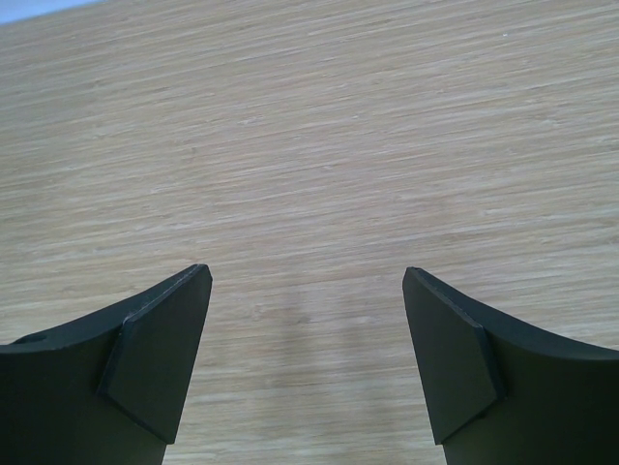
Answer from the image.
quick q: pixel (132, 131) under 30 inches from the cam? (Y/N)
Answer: Y
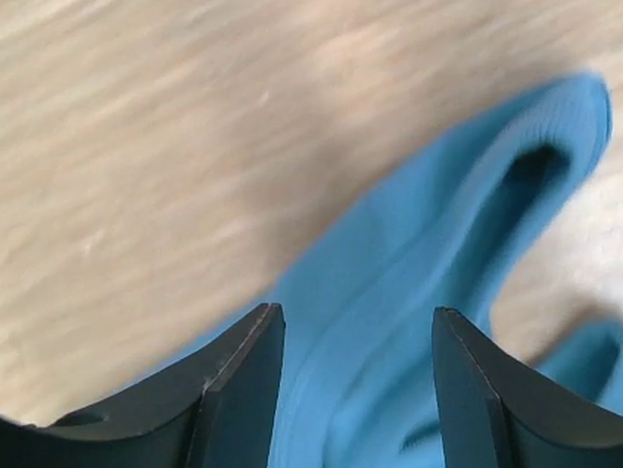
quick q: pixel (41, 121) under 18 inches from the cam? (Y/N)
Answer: Y
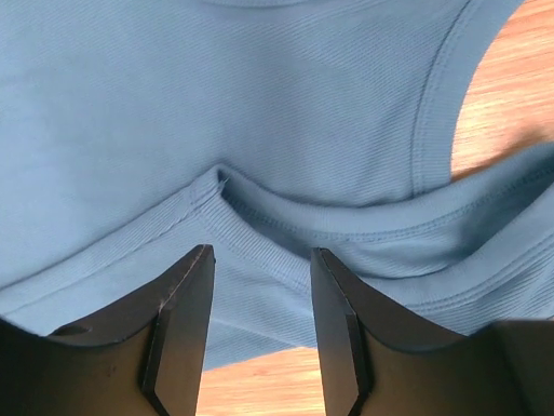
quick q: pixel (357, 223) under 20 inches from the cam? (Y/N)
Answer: Y
